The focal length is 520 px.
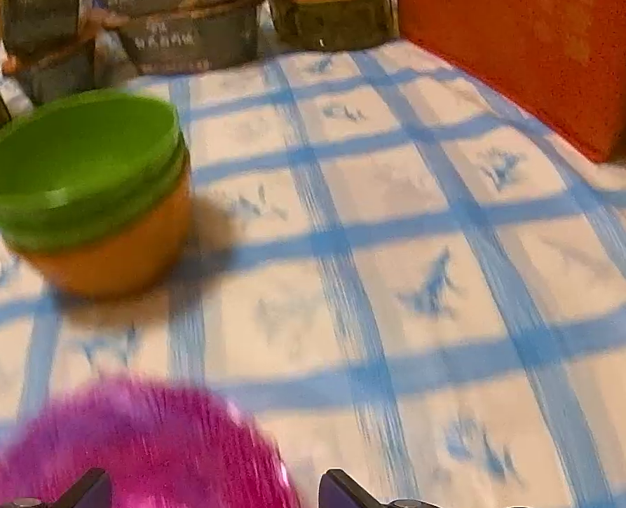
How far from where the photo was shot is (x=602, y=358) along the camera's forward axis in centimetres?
29.6

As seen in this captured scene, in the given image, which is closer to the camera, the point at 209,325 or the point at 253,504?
the point at 253,504

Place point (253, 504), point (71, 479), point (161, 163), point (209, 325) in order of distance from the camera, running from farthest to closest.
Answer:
point (209, 325)
point (161, 163)
point (71, 479)
point (253, 504)

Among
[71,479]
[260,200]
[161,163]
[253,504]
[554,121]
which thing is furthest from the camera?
[554,121]

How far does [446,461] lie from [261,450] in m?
0.105

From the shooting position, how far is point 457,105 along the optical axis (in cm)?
50.4

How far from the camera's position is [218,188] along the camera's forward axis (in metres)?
0.444

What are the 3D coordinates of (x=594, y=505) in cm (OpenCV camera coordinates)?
(16.1, 12.5, 23.4)

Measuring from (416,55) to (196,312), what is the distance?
427mm

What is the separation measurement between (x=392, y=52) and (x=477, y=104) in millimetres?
148

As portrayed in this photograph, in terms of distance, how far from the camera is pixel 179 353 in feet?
1.075

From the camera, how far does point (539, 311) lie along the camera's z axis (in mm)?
326

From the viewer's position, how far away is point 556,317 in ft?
1.055

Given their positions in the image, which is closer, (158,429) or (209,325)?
(158,429)

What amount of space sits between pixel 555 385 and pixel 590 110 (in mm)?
272

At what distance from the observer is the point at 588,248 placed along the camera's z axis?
36.1 cm

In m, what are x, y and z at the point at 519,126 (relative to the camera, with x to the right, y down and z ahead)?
(0.202, -0.129, 0.474)

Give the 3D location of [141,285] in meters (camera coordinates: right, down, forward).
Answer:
(-0.122, 0.021, 0.363)

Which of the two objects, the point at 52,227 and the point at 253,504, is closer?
the point at 253,504

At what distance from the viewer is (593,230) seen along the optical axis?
1.224 ft

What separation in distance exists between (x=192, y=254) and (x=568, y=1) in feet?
1.275

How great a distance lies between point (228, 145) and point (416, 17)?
11.78 inches

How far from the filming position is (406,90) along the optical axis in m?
0.533
